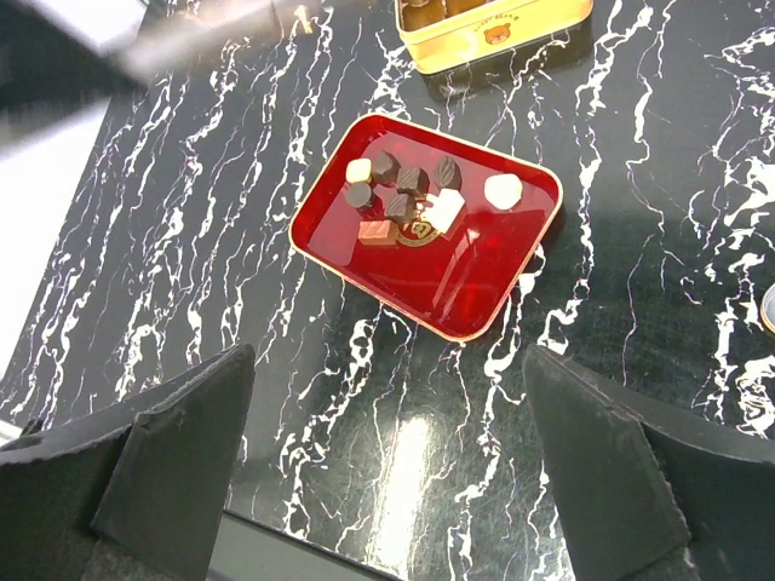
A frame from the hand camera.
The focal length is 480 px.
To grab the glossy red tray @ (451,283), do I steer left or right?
It's right for the glossy red tray.
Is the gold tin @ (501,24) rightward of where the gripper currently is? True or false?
True
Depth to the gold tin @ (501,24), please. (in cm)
Its depth is about 45 centimeters.
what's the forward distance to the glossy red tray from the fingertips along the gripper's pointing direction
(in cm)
Roughly 20 centimeters.
